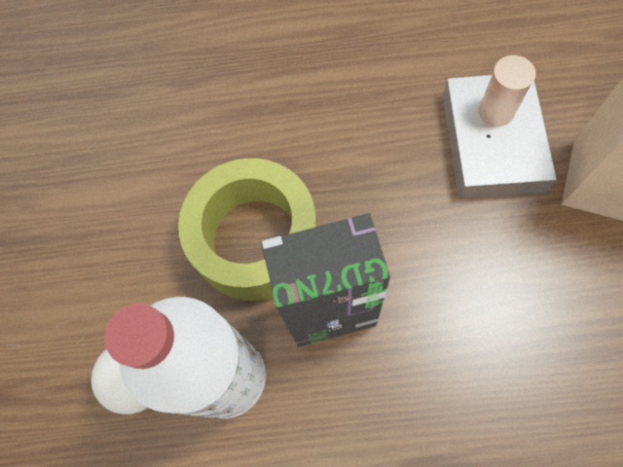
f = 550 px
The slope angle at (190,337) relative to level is 64°.
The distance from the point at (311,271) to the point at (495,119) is 10.2 inches.
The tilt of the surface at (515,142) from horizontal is 0°.
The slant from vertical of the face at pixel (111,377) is 81°.
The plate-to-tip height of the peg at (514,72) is 2.3 inches.
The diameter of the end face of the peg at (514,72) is 1.3 inches.
